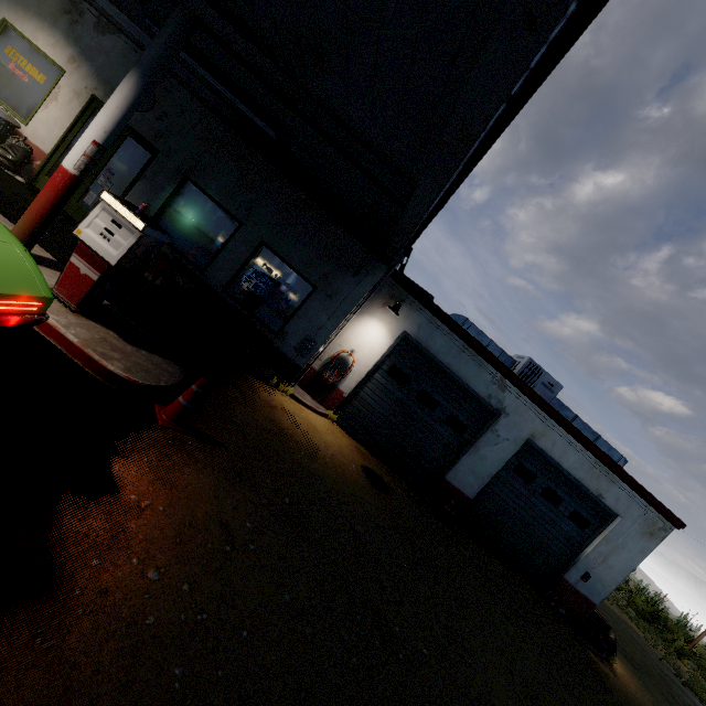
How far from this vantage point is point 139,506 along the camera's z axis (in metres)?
3.17

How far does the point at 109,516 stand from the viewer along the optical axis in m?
2.90

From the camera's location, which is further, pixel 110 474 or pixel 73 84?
pixel 73 84

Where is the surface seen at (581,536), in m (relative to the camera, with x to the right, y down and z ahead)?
(6.67, 5.35, 10.28)

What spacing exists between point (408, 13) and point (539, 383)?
10290mm

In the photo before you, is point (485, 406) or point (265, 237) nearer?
point (265, 237)

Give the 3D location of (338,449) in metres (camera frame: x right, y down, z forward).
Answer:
(-0.35, 2.26, 8.26)

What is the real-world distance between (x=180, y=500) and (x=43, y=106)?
33.1 ft

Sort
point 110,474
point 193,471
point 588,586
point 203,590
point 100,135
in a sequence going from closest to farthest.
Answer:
point 203,590
point 110,474
point 193,471
point 100,135
point 588,586

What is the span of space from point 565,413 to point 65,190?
1285cm

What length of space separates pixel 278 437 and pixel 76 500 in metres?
3.79

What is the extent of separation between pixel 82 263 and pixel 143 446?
2559 millimetres

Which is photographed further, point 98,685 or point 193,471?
point 193,471

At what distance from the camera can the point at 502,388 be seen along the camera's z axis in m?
9.70

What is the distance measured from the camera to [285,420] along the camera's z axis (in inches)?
289

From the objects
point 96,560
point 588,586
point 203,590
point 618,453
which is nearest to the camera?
point 96,560

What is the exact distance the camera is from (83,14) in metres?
7.96

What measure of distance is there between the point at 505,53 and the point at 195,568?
4152 millimetres

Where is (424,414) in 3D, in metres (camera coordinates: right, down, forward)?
(2.00, 1.72, 9.93)

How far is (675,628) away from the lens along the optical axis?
28.4 metres

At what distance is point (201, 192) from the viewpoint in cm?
838

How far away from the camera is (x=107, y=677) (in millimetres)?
2082

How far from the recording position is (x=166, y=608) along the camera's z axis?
2604mm
